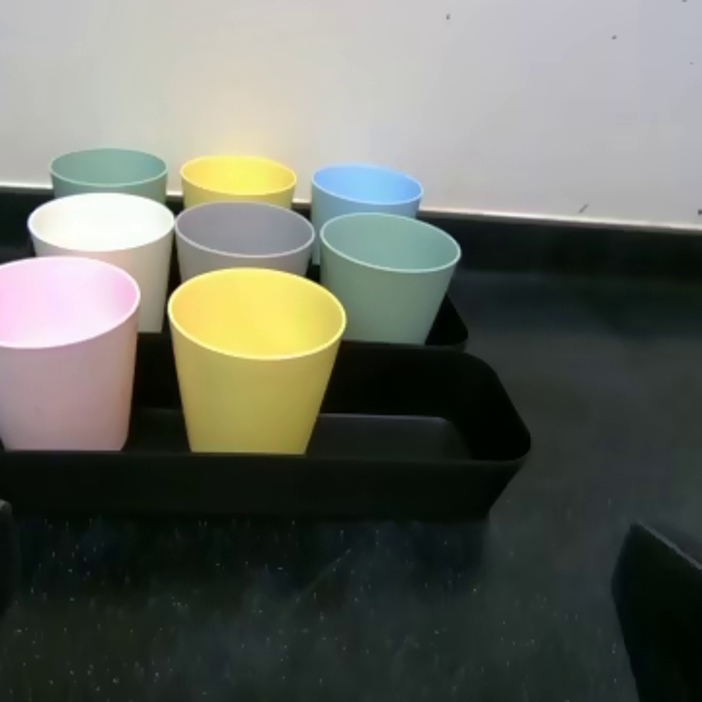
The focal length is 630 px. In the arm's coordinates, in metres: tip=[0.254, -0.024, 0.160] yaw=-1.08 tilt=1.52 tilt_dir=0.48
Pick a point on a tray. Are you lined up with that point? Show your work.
Tray: pixel (238, 480)
Where the gripper would land if it went straight down: below the image
Gap right in the image ~ -0.018 m
Gap up in the image ~ 0.140 m
Image right, in the arm's axes = (cos(yaw), sin(yaw)) = (cos(-1.08), sin(-1.08)) = (0.471, -0.882)
Image up, in the arm's axes = (-sin(yaw), cos(yaw)) = (0.882, 0.471)
Move = gap right * image right + gap up * image up = -0.018 * (0.471, -0.882) + 0.140 * (0.882, 0.471) = (0.115, 0.082) m
Goal = tip + move = (0.254, -0.024) + (0.115, 0.082) = (0.369, 0.058) m
Distance to move = sqrt(0.115**2 + 0.082**2) = 0.141 m
Lined up (within 0.02 m)? 0.141 >= 0.02, so no
